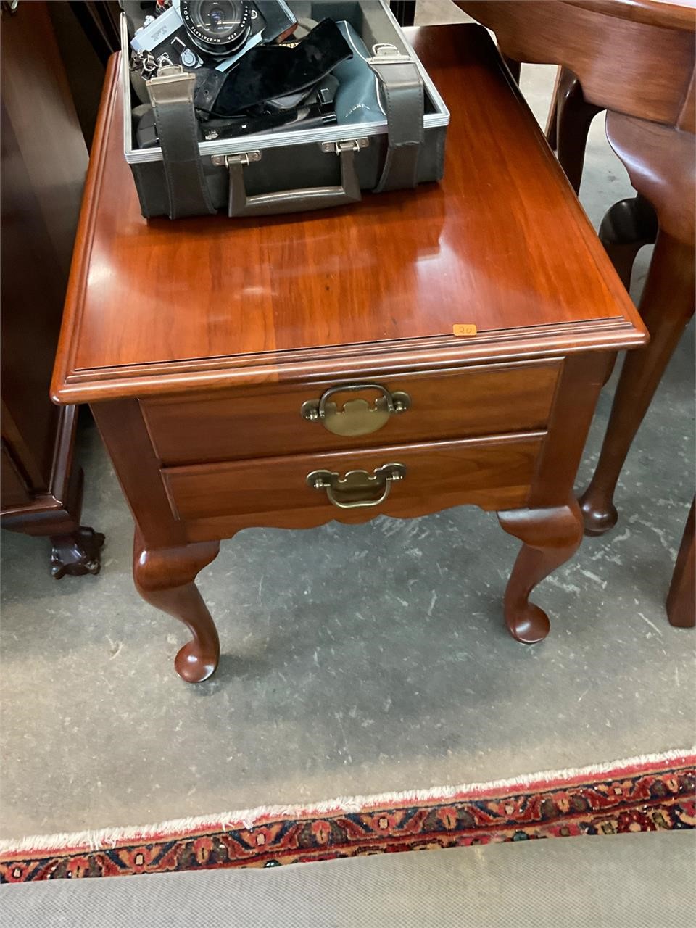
**Question:** Please determine how far apart the upper drawer @ [353, 415] and the dark wood furniture @ [350, 350] are. A rough figure will do.
**Answer:** 8 cm.

**Question:** Please report the distance between the lens and the lower drawer @ [365, 488]. A rough figure will do.
**Answer:** 112 cm.

**Question:** What's the depth to the brass hardware @ [355, 410]? A rough figure will do.
**Answer:** 102 cm.

**Question:** Need depth of the upper drawer @ [353, 415] from the camera. A rough figure will do.
**Answer:** 102 cm.

